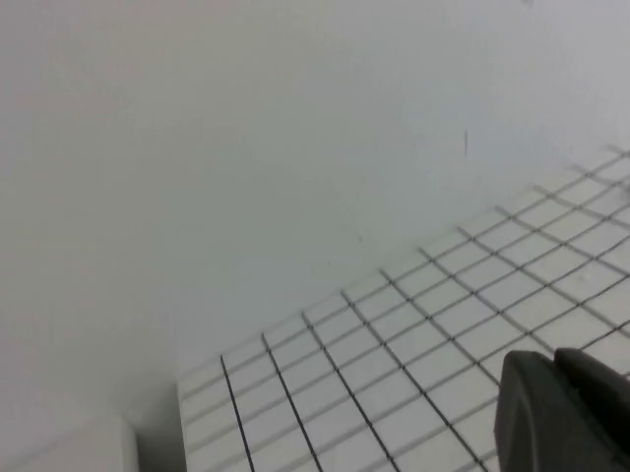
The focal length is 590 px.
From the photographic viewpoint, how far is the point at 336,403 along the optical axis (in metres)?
0.536

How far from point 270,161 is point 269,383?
0.730 ft

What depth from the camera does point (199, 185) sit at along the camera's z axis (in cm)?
55.6

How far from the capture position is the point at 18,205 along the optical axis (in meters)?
0.513

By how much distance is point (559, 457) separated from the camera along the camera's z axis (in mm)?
75

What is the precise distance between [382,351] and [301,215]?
157 mm

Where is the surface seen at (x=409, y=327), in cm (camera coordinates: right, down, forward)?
(9.6, 8.3, 58.6)

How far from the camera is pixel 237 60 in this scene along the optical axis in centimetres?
52.2

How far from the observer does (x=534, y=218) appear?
2.183ft

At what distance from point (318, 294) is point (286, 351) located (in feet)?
0.233

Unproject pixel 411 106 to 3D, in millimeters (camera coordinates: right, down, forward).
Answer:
(101, -138, 595)

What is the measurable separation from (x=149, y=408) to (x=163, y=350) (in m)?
0.073

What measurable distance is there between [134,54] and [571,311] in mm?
438

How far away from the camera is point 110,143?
516 mm

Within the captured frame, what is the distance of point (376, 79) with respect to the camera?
1.874 feet

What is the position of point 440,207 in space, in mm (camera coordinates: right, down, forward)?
(143, -40, 658)

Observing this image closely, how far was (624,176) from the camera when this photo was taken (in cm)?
67.2

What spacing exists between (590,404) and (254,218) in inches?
20.11
